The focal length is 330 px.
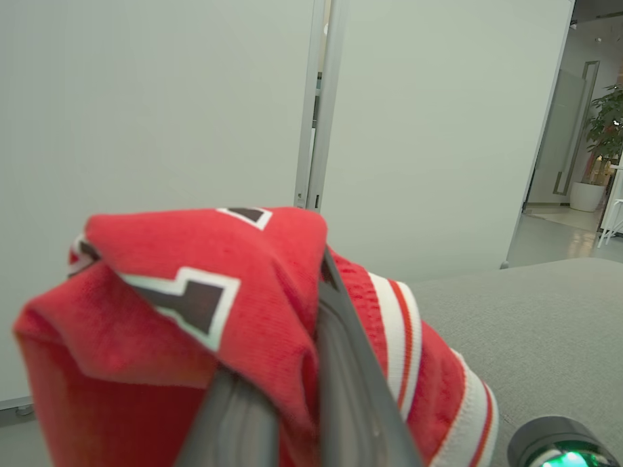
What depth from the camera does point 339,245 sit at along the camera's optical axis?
0.94 metres

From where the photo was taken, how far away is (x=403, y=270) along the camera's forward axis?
1112mm

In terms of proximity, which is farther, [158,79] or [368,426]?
[158,79]

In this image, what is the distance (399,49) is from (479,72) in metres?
0.34

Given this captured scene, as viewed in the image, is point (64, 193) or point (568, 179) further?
point (568, 179)

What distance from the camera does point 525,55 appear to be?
1.12m

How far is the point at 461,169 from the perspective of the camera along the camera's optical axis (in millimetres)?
1119

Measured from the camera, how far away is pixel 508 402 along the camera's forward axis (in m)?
0.44

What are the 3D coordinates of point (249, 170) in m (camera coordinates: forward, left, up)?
(0.741, 0.140, 0.143)

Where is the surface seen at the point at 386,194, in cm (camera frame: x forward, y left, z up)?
(97.7, -21.9, 11.5)

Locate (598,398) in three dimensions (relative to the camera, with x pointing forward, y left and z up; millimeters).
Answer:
(436, -368, -213)

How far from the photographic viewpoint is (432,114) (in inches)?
38.54

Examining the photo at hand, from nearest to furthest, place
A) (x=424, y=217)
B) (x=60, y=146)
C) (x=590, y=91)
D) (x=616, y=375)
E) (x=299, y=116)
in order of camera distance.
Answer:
(x=616, y=375) < (x=60, y=146) < (x=299, y=116) < (x=424, y=217) < (x=590, y=91)

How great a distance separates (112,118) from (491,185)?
1205 mm

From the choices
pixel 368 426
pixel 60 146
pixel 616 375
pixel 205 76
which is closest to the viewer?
pixel 368 426

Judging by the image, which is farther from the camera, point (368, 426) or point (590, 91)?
point (590, 91)

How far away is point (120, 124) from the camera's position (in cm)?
57.8

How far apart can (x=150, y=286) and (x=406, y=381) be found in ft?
0.25

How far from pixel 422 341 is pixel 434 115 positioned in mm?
1010

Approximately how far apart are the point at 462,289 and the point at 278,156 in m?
0.50

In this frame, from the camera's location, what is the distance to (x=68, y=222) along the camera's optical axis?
58.0cm

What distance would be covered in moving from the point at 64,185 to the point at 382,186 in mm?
762

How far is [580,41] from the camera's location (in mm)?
4054
